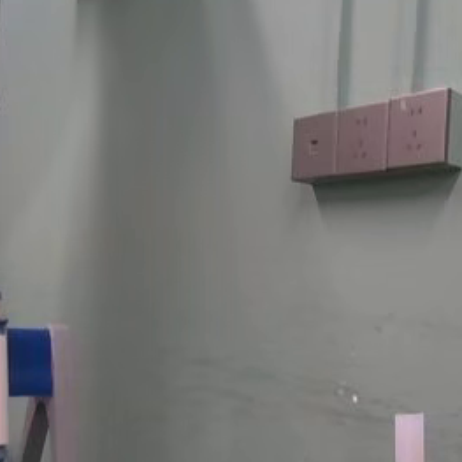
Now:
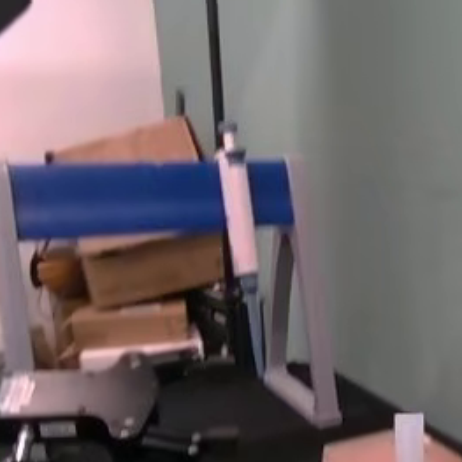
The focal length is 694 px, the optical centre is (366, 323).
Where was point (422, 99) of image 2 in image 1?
[193, 272]
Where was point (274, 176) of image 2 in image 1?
[36, 345]
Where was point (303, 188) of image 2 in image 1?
[66, 357]
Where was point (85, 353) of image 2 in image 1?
out of view
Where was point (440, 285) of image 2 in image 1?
[199, 451]
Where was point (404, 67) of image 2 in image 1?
[179, 241]
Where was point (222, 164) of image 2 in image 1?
out of view
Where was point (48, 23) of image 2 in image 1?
out of view
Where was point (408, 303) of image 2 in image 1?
out of view
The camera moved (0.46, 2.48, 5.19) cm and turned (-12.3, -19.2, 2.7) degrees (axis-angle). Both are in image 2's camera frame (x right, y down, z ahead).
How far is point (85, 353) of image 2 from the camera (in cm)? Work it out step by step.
Same point in image 1: out of view, so can't triangulate
Estimated depth ≈ 179.5 cm
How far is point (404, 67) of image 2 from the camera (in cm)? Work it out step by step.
Same point in image 1: (179, 241)
Lens distortion: small
Without the rotation = (179, 241) rotated by (12.3, 19.2, -2.7) degrees = (406, 92)
Shift in y = 92 − 67 = 25 px
Pixels from centre = 92 − 323 = -231 px
Depth = (focal length × move down − pixels from centre × move ahead) ÷ shift = (694 × 2.48 − (-231) × 5.19) ÷ 25 = (1721.12 − (-1198.89)) ÷ 25 = 2920.01 ÷ 25 = 116.8 cm
